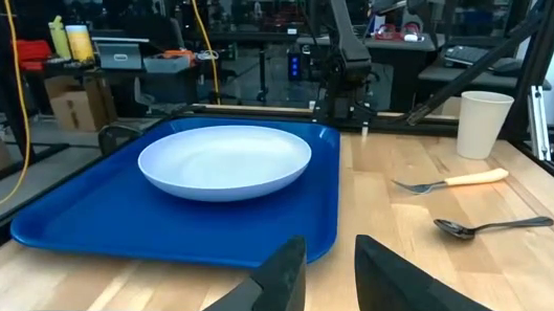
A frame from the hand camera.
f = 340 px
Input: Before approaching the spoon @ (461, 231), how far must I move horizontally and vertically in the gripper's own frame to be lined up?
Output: Move the gripper 17.4 cm to the right and 11.8 cm down.
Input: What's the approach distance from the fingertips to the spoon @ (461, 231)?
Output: Roughly 24.9 cm ahead of the tips.
